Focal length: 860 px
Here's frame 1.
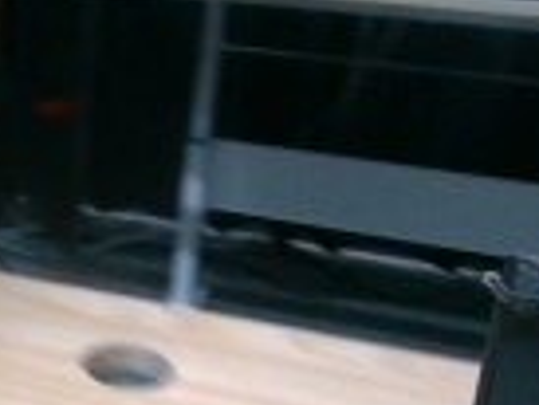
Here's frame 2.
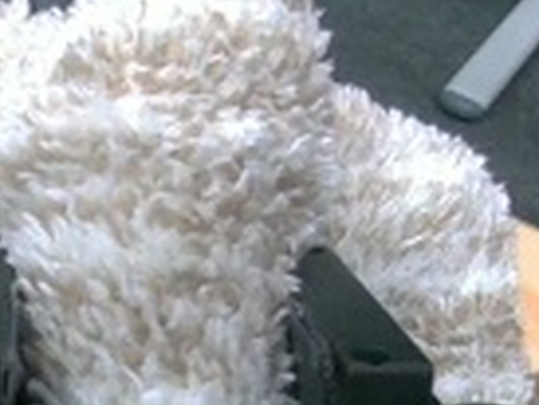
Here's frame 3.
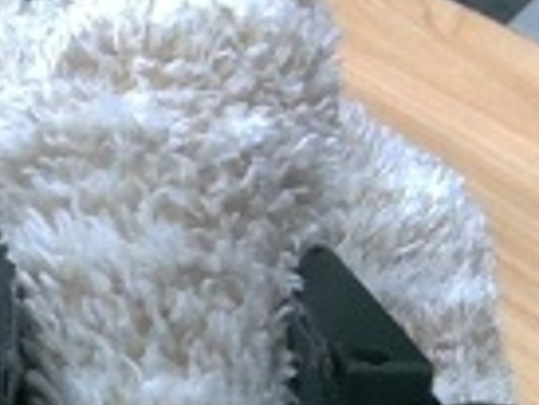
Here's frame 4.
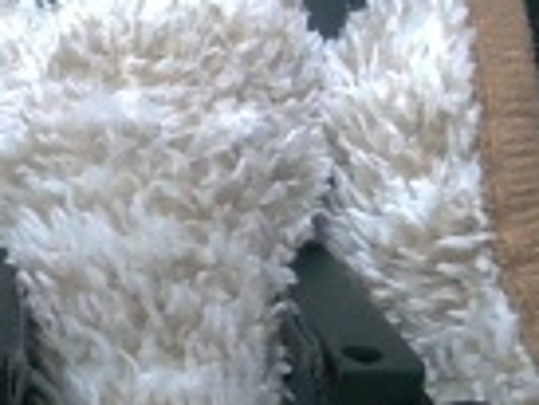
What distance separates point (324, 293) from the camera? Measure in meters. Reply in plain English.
It's 0.09 m away.

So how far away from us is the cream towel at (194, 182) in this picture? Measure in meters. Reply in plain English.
That's 0.09 m.

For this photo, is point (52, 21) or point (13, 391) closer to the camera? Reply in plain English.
The closer one is point (13, 391).

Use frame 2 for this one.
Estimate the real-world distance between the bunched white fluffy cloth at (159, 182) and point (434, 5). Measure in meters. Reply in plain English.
Around 1.56 m, point to point.

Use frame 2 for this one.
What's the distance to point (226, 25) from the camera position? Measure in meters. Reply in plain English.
Looks like 0.10 m.

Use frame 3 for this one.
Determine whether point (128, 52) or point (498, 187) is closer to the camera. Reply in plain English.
Point (128, 52) is nearer.

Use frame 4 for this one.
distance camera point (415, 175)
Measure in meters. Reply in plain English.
The camera is 0.10 m from point (415, 175).

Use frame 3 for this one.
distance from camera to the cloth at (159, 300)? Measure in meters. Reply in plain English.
I'd say 0.09 m.

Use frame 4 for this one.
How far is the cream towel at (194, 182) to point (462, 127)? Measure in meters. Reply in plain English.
The distance is about 0.03 m.

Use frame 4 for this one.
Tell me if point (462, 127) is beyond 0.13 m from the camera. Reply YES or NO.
NO

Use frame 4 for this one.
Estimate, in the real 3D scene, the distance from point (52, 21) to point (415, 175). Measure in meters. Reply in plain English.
Roughly 0.04 m.

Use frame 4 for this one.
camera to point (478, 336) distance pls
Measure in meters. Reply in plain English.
About 0.10 m.

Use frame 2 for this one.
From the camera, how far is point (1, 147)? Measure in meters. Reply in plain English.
Looks like 0.09 m.

